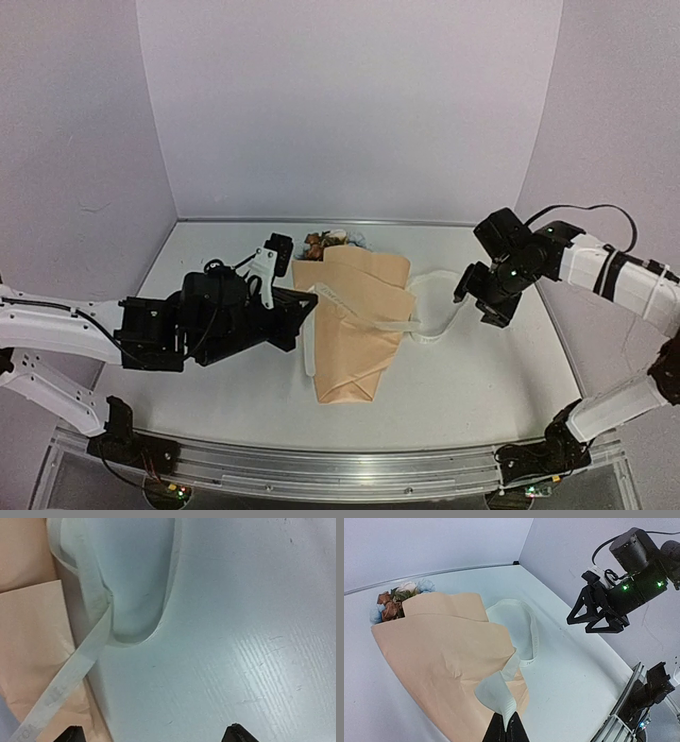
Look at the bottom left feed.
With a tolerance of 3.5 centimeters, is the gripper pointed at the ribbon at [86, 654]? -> Nope.
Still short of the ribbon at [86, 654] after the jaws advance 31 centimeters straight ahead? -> Nope.
